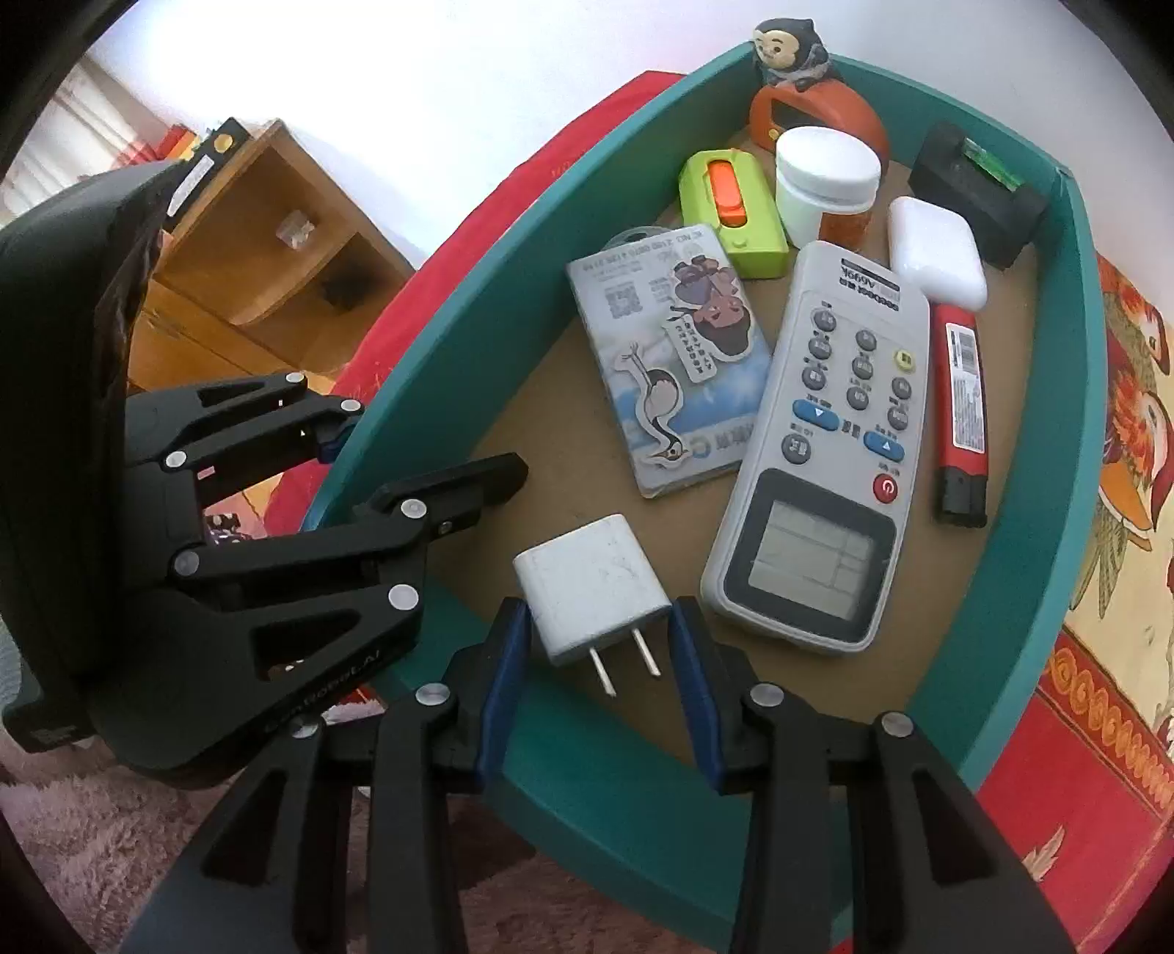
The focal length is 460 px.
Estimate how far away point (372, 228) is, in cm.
80.2
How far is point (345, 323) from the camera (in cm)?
117.3
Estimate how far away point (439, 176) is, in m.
0.499
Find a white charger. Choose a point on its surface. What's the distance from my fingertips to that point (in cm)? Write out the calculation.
Where the fingertips would meet: pixel (595, 617), depth ≈ 12.9 cm
White charger: pixel (591, 591), depth ≈ 11.7 cm
Ahead = object depth − fingertip depth = 11.7 − 12.9 = -1.2 cm
Right of the fingertips ≈ -0.1 cm
Down from the fingertips ≈ -1.0 cm
Distance = √(ahead² + right² + down²) = √((-1.2)² + (-0.1)² + (-1.0)²) = 1.6 cm
